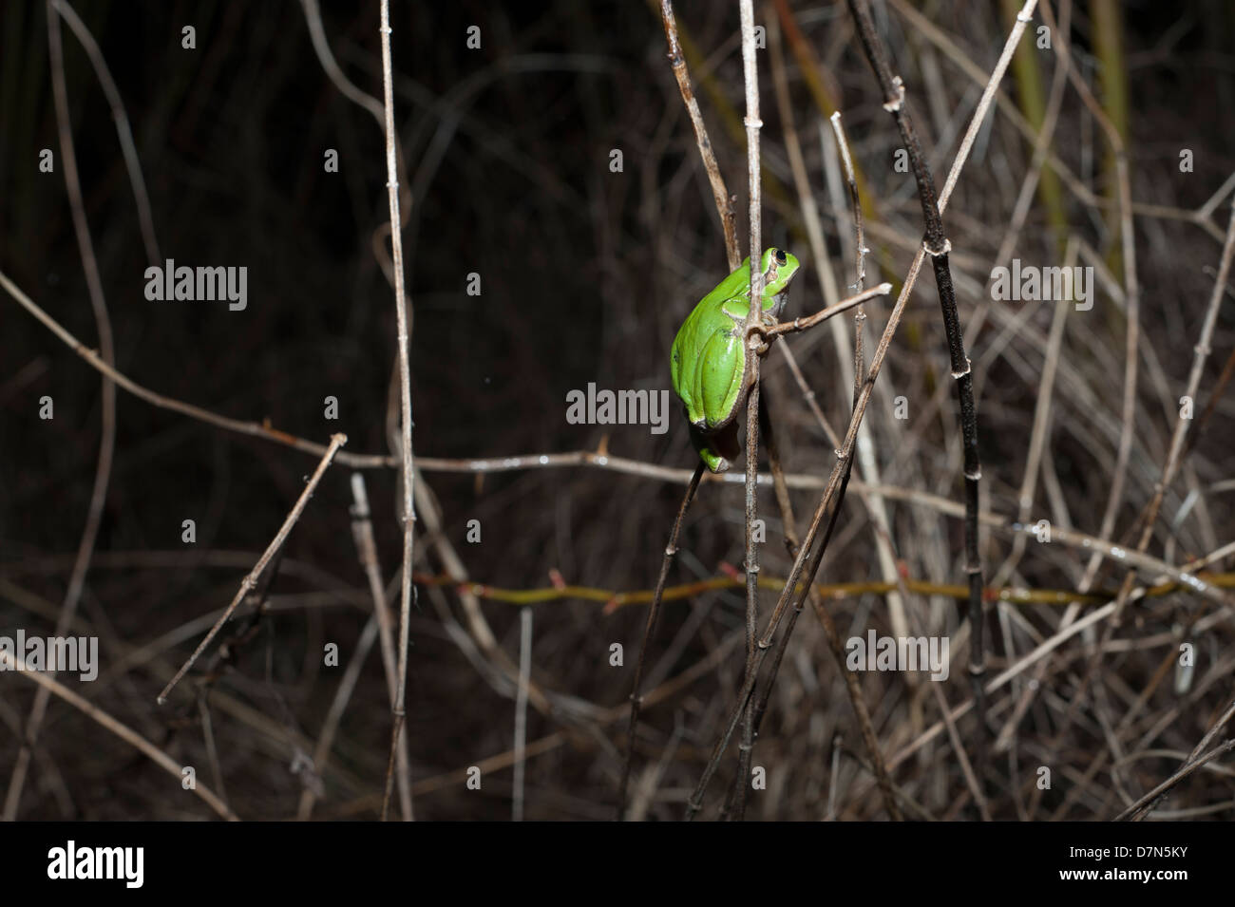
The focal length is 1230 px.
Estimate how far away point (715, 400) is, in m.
0.179
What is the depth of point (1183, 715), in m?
0.285
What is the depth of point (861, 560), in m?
0.352
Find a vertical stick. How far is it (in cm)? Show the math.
Location: (522, 714)
Edge pixels: (518, 821), (525, 606)
Size in pixels = √((525 − 518)² + (821 − 606)²) = 215 px
Actual size ≈ 4.8 cm
Depth = focal length × actual size ÷ size in pixels = 1230 × 4.8 ÷ 215 = 27.5 cm
